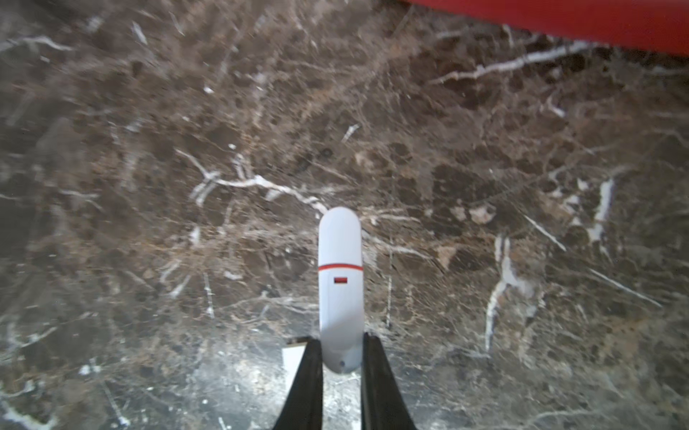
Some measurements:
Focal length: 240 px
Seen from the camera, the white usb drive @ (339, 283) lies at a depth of 4in.
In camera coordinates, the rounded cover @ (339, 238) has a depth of 4in.
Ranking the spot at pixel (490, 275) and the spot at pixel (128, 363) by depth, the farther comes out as the spot at pixel (128, 363).
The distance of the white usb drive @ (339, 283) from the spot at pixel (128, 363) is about 9in.
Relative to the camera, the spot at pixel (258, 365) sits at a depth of 7in.
